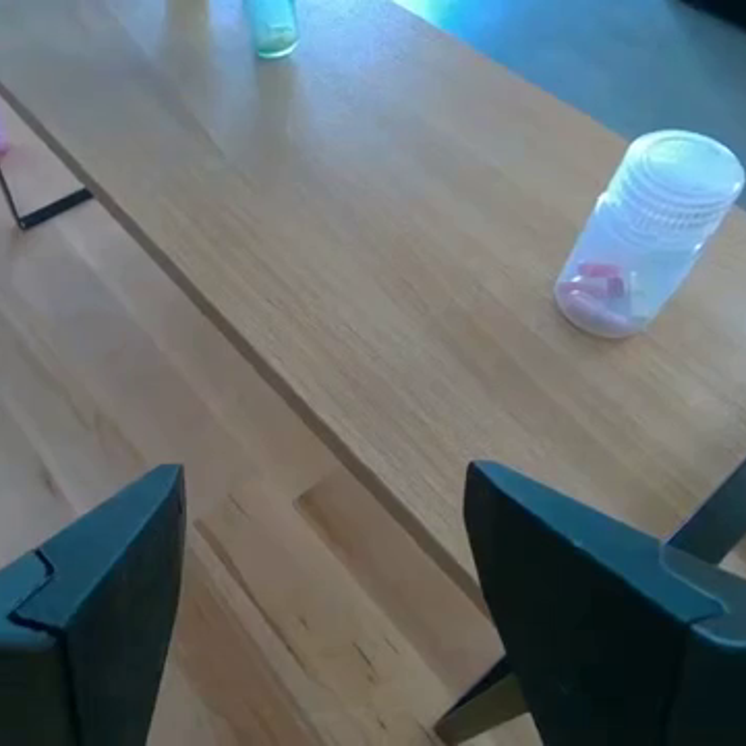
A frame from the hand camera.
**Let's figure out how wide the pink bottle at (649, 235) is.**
35 mm

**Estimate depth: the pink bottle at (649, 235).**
200 mm

